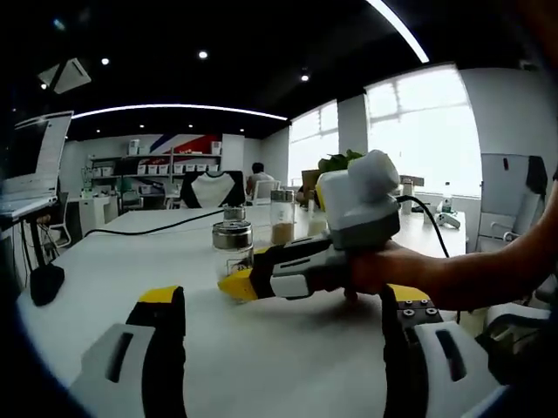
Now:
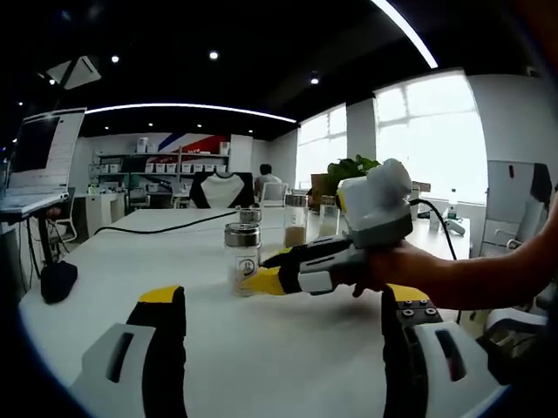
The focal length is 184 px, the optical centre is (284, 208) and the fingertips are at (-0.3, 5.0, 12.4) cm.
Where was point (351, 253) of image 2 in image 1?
[330, 254]
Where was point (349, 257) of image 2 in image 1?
[327, 259]
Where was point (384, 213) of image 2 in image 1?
[368, 210]
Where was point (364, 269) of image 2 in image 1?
[344, 271]
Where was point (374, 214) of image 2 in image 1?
[357, 211]
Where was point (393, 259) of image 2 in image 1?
[378, 259]
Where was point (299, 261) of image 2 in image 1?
[275, 263]
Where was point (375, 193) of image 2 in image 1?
[358, 188]
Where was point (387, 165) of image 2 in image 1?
[371, 157]
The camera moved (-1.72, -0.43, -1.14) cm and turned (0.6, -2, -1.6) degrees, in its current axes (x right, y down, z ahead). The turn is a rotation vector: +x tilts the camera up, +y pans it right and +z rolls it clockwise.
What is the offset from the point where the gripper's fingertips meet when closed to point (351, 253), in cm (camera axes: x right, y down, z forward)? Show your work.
Same point in image 1: (330, 254)
Lens distortion: too large to triangulate
Depth ≈ 15.3 cm
Right of the camera ≈ 5.9 cm
Down from the camera ≈ 4.0 cm
From the fingertips = (right, down, depth) − fingertips = (5.9, 4.0, 15.3) − (-0.3, 5.0, 12.4) = (6.2, -1.0, 2.9) cm
Is that point where the fingertips would close? no
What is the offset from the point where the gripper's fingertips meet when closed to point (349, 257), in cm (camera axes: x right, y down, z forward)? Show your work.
Same point in image 1: (327, 259)
Lens distortion: too large to triangulate
Depth ≈ 14.9 cm
Right of the camera ≈ 5.6 cm
Down from the camera ≈ 4.3 cm
From the fingertips = (right, down, depth) − fingertips = (5.6, 4.3, 14.9) − (-0.3, 5.0, 12.4) = (5.9, -0.7, 2.5) cm
Is that point where the fingertips would close? no
